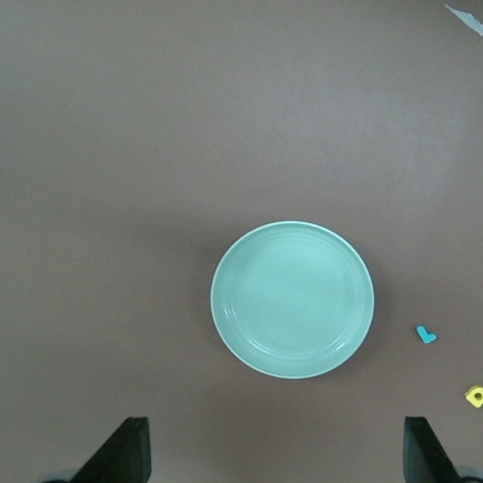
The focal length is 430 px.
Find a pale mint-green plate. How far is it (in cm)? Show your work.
Position in the image: (293, 289)
Edge pixels: (211, 299), (373, 299)
Apparent size = 373 - 211 = 162 px
Physical size ≈ 19.8 cm
Distance from the camera = focal length · physical size / apparent size = 430 · 19.8 / 162 = 52.6 cm
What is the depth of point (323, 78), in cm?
49.7
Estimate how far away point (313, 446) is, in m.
0.59
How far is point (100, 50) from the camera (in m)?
0.50
